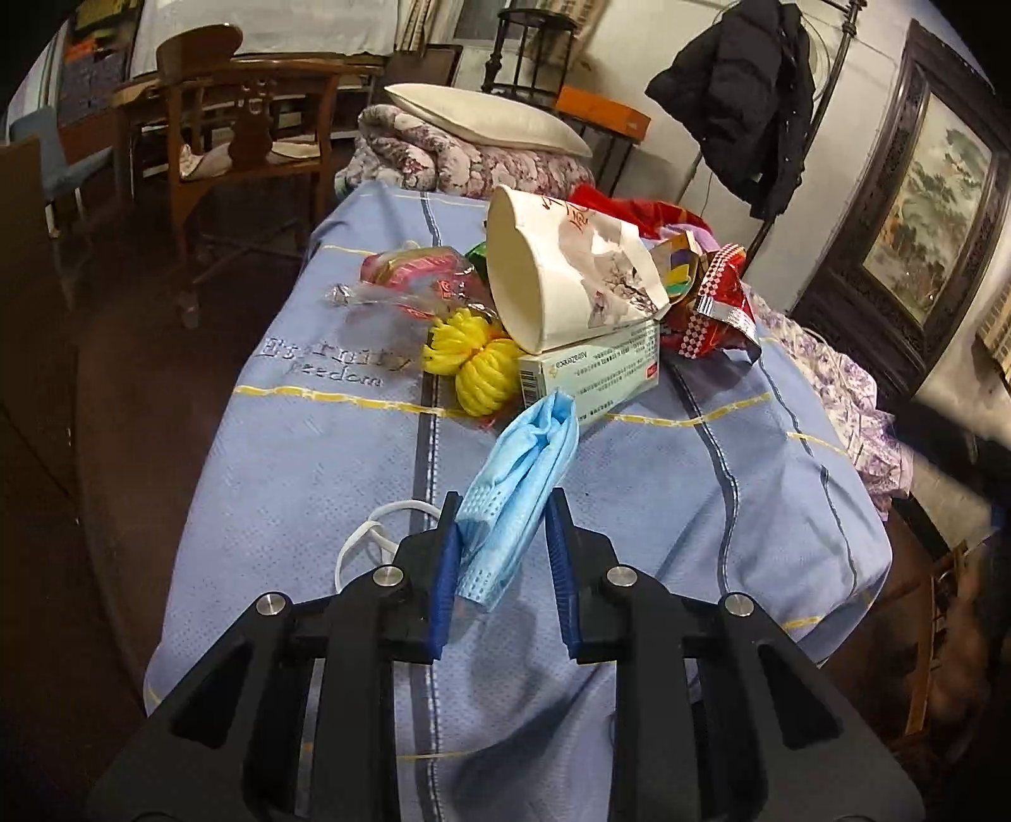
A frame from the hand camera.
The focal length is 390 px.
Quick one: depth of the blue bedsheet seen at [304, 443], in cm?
It's about 15.1 cm away.
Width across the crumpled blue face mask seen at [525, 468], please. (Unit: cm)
Roughly 2.3 cm.
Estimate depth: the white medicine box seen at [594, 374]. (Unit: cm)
Maybe 17.8 cm.
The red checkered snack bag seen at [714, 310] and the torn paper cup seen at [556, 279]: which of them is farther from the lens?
The farther one is the red checkered snack bag.
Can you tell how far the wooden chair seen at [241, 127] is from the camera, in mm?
I'd estimate 528 mm.
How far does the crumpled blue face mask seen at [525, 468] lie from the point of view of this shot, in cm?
It's about 11.9 cm away.
